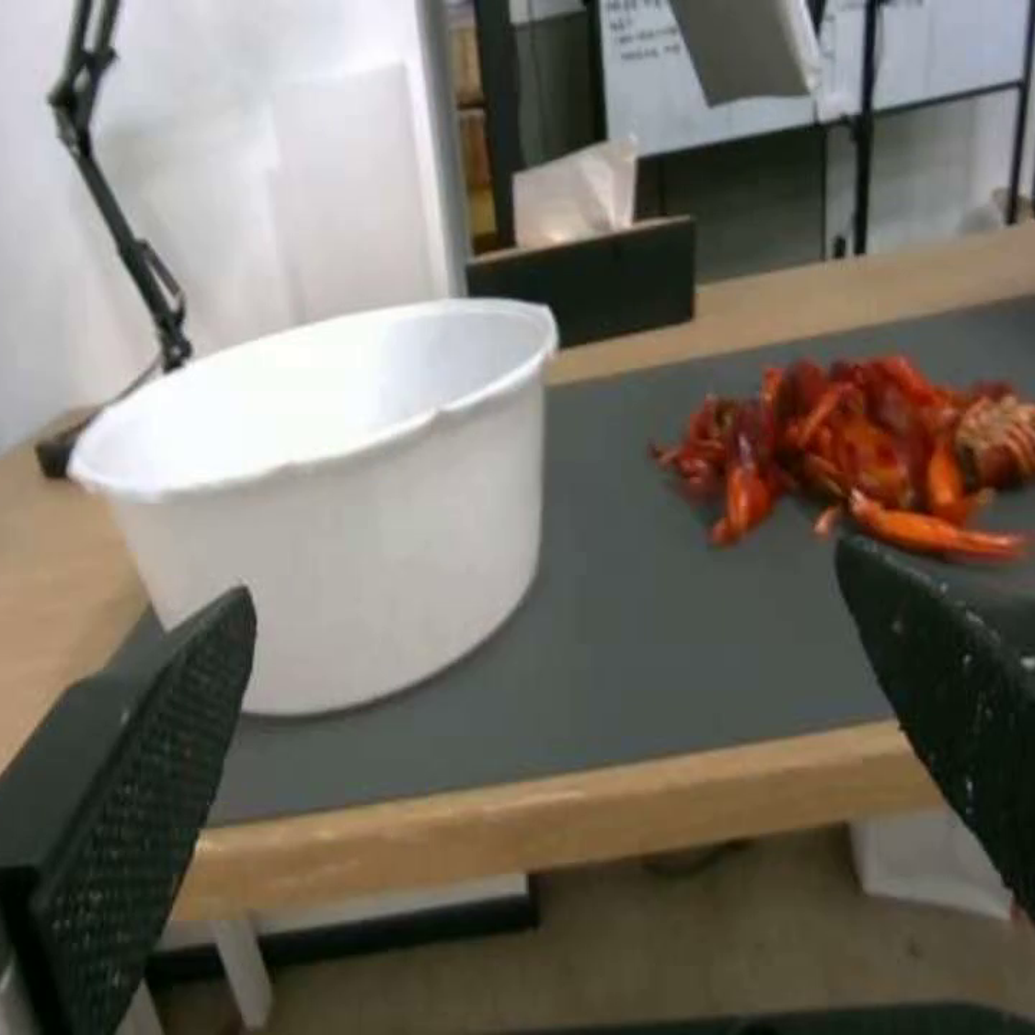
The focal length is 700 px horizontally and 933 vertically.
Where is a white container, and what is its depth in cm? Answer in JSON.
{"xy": [312, 476], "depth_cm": 28.8}
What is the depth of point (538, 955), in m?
1.00
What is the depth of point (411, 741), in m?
0.31
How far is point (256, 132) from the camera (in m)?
0.84
